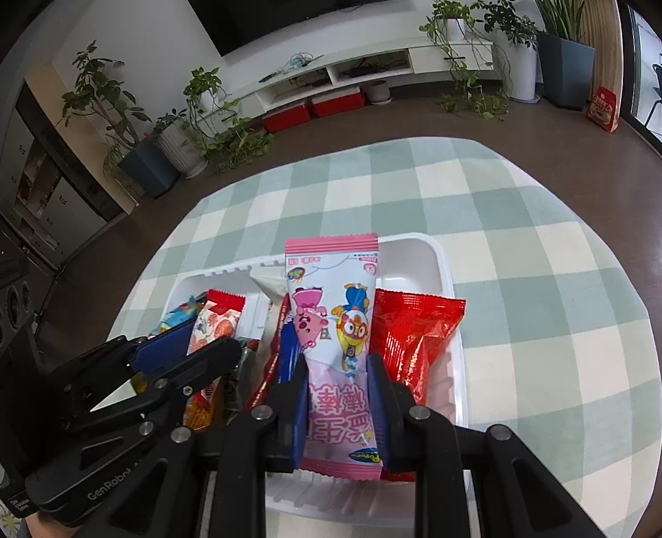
Report the depth value at the checked cloth at column 537, row 251. approximately 181 millimeters
how about the long pink cartoon packet at column 332, row 304, is it farther than 91 millimeters from the camera yes
Could you check if the spot at column 160, row 480 is closer to the camera than 30 millimeters? no
From where this photo was taken, how far away is the white plastic tray at column 446, row 273? approximately 169 millimeters
In this picture, how far from the camera is the shiny red bag at column 415, row 336? approximately 139 millimeters
Can you tell me which is farther away, the spot at column 120, row 406 or the spot at column 352, row 117? the spot at column 352, row 117
